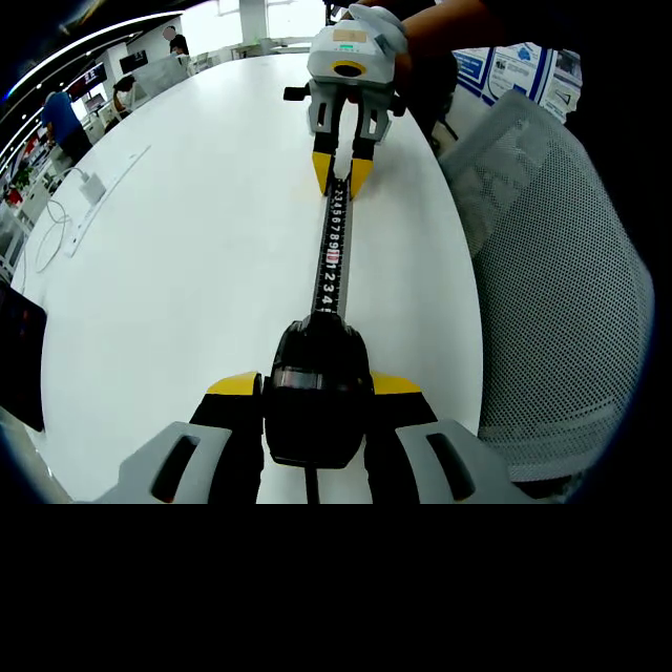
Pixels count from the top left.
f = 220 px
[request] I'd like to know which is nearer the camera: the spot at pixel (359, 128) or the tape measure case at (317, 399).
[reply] the tape measure case at (317, 399)
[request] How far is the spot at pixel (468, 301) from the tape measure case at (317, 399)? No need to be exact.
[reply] about 19 cm
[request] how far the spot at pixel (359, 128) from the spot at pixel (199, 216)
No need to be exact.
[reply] about 20 cm
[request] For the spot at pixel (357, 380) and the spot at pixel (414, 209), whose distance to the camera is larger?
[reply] the spot at pixel (414, 209)
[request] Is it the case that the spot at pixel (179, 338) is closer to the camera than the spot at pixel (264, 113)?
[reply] yes
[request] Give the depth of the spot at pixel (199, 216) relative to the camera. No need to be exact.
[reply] about 23 cm
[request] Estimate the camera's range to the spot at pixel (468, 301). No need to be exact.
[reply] about 19 cm
